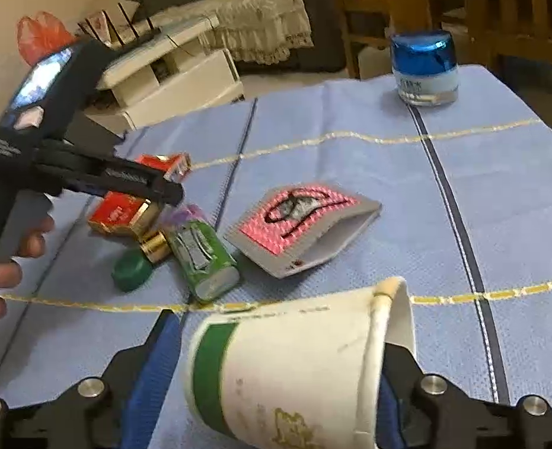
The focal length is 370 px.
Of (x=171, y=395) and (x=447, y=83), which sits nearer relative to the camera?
(x=171, y=395)

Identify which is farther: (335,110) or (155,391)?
(335,110)

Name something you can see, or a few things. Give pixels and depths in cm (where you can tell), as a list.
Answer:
- red pack [121, 213]: 28.3 cm
- green band [211, 376]
- blue-lidded jar [424, 70]: 28.3 cm
- green bottle [199, 255]: 20.9 cm

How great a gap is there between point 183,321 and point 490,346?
0.164m

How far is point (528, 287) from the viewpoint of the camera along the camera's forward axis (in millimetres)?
153

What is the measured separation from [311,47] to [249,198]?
1.516 meters

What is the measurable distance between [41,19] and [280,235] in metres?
2.131

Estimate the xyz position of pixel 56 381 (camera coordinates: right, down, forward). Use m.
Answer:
(-0.142, 0.104, 0.191)

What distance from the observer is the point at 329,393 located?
0.276 feet

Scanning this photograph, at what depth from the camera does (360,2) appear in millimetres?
1011

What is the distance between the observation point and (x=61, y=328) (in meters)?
0.226

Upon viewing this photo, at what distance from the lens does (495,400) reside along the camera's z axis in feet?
0.394

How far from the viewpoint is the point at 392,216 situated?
0.219m

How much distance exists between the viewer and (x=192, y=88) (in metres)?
1.408

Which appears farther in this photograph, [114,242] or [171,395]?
[114,242]

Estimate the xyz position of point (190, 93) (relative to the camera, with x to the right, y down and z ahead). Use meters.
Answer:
(-0.351, -0.541, 1.407)

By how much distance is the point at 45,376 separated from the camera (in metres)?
0.195

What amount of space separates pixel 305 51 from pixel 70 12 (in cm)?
268.6
